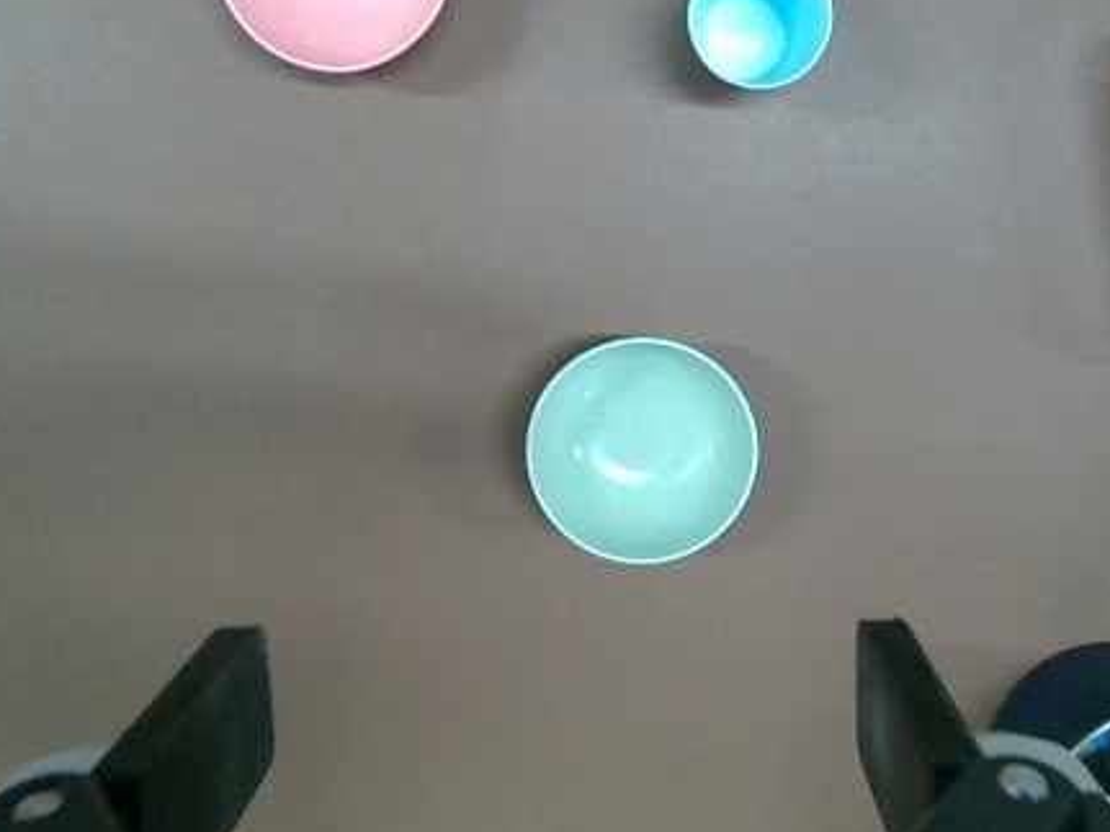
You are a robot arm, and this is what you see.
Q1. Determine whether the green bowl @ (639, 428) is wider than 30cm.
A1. No.

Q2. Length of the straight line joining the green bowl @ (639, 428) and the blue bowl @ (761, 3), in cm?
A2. 27.1cm.

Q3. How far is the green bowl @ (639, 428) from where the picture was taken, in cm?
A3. 62.4cm.

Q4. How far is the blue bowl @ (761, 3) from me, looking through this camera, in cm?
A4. 60.1cm.

